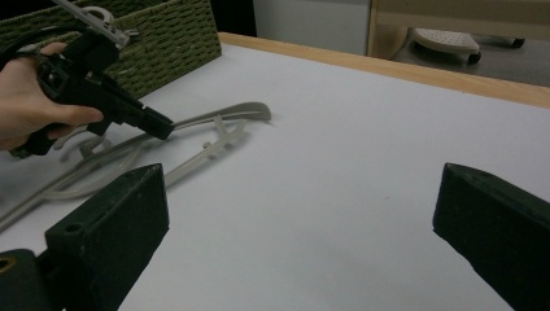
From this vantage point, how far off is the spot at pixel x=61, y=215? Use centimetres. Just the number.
29.1

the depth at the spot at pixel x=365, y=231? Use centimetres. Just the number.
23.8

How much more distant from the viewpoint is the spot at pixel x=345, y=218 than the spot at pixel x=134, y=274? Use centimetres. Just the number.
17.9

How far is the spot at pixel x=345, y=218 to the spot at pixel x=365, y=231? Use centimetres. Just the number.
2.0

